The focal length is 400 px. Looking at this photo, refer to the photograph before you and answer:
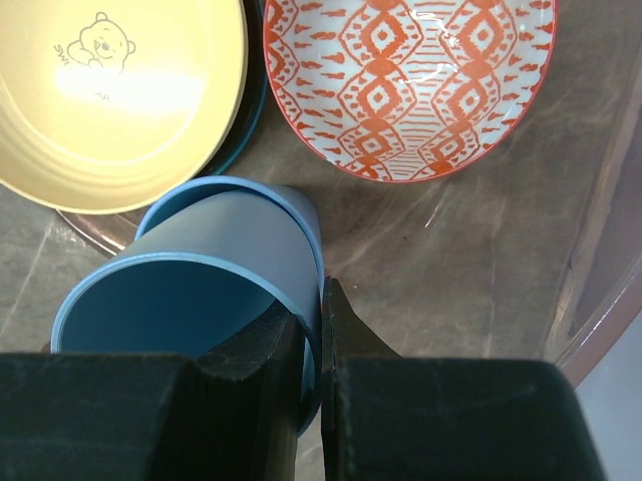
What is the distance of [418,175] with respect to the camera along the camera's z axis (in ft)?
0.593

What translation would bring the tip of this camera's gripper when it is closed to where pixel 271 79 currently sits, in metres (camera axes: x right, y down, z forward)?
(-0.021, -0.092, 0.032)

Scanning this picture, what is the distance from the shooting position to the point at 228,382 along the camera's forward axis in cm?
4.4

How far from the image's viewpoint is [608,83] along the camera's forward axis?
0.267m

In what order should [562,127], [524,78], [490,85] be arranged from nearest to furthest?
[524,78], [490,85], [562,127]

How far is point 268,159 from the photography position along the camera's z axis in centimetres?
29.1

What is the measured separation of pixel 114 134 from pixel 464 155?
21.7cm

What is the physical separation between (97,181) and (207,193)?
0.122 m

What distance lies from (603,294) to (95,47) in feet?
1.314

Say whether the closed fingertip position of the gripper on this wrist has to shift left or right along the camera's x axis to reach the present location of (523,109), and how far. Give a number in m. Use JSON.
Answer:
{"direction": "right", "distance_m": 0.083}

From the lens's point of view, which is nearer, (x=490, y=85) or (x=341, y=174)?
(x=490, y=85)

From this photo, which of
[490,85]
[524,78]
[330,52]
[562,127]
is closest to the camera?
[524,78]

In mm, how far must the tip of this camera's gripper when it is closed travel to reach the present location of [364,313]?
176

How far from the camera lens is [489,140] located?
6.59 inches

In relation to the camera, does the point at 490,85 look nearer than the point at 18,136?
Yes

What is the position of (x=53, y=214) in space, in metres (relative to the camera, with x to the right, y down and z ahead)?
(-0.219, -0.019, 0.310)

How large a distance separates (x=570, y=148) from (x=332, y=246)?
0.185 meters

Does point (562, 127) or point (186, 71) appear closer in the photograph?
point (186, 71)

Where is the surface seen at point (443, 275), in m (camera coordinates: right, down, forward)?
(0.089, 0.028, 0.305)

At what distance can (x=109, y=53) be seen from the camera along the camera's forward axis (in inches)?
9.54

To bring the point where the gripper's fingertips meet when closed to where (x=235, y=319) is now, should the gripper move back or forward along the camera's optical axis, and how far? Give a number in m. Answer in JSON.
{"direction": "forward", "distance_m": 0.035}

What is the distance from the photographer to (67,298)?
0.104 metres

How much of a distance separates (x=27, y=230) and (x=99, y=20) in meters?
0.181

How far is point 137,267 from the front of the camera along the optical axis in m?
0.139

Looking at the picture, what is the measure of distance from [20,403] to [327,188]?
0.267 m

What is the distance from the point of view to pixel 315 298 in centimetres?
13.1

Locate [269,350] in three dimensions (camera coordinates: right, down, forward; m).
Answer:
(-0.012, 0.023, 0.081)
